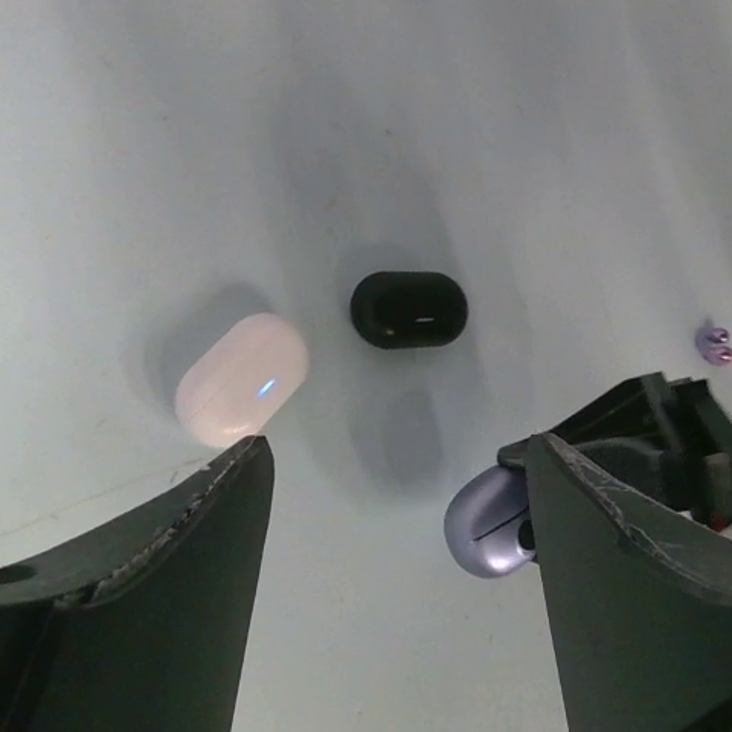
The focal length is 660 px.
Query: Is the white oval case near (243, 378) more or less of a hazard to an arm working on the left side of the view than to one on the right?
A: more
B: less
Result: A: more
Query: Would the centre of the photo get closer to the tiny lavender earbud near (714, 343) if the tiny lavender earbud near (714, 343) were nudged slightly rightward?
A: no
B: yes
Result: A: no
